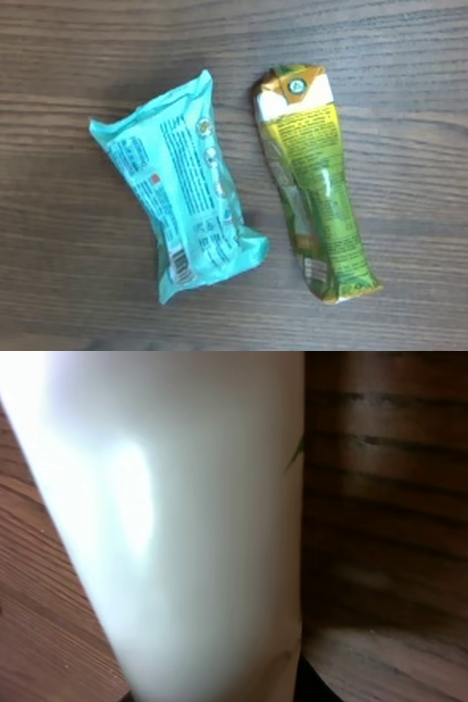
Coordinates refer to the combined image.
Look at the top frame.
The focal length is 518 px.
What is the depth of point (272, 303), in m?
0.345
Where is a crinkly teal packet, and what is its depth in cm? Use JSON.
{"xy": [180, 188], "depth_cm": 31.5}
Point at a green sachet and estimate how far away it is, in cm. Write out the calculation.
Location: (313, 180)
Endpoints: (284, 66), (342, 300)
Apparent span = √((342 − 284)² + (300 − 66)²) = 241 px
Actual span ≈ 13.5 cm
Depth = focal length × actual span ÷ apparent span = 518 × 13.5 ÷ 241 = 29.0 cm
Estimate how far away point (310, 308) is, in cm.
34.4
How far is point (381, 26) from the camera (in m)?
0.344
